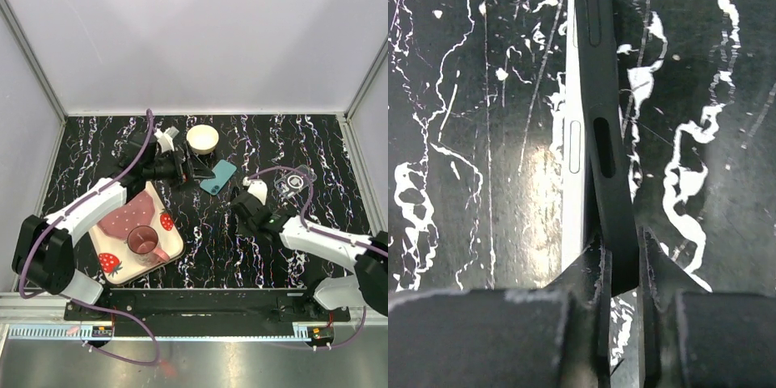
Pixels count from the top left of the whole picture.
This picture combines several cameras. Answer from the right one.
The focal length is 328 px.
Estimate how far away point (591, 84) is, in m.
0.102
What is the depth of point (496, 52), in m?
0.184
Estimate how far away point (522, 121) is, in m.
0.190
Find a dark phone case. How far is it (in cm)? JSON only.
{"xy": [611, 154], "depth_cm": 10.6}
